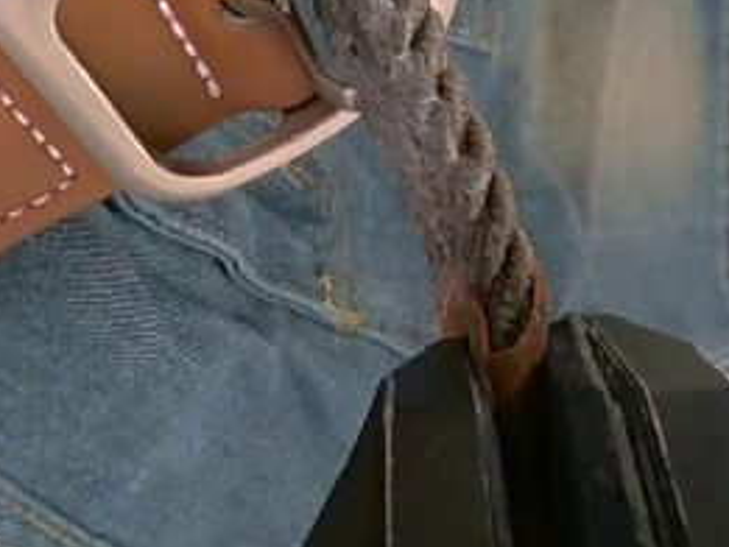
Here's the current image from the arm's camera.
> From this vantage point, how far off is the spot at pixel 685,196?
41.4 cm
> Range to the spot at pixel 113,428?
19.4 cm
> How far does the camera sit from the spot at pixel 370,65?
9.5 cm
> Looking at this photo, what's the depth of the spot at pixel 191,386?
20.8 cm
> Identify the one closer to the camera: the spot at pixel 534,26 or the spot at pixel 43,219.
the spot at pixel 43,219
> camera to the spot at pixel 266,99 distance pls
12.3 cm
